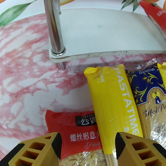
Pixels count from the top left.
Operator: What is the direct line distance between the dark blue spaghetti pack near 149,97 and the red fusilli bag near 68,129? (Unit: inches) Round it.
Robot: 6in
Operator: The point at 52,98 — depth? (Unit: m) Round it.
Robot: 0.24m
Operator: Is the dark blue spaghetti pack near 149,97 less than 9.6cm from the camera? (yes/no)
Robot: No
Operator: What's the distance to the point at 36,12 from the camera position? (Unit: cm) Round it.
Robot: 38cm
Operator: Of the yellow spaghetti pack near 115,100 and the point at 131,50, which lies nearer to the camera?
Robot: The yellow spaghetti pack near 115,100
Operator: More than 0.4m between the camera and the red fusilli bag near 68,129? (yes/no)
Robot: No
